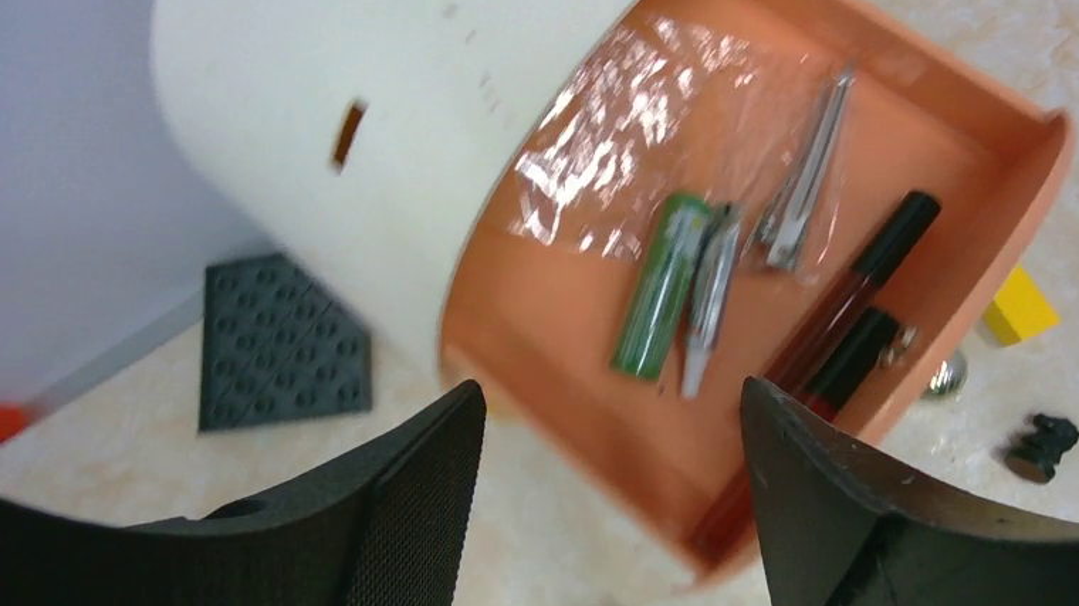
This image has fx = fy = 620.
In reality, the green tube near 670,263 is 1.8 cm wide.
Comparing the orange tray near 950,136 and the yellow block near 1017,317, the more distant object is the yellow block.
In the real world, the longest dimension of the green tube near 670,263 is about 6.6 cm.
